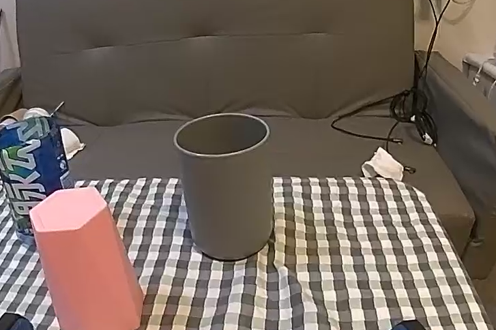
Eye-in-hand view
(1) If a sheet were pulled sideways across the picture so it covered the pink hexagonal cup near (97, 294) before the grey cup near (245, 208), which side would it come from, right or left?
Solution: Left
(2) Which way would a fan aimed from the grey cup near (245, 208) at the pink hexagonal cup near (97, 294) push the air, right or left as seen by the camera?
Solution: Left
